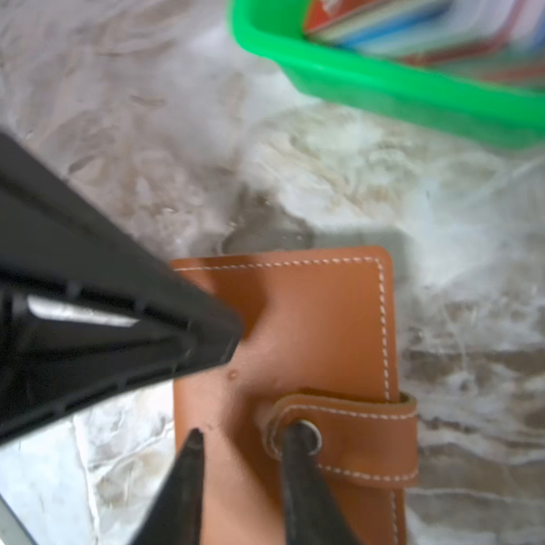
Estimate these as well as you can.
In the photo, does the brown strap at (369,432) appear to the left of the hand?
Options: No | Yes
No
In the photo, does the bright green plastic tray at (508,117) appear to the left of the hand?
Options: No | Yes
No
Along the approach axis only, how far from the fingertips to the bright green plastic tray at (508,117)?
0.7 cm
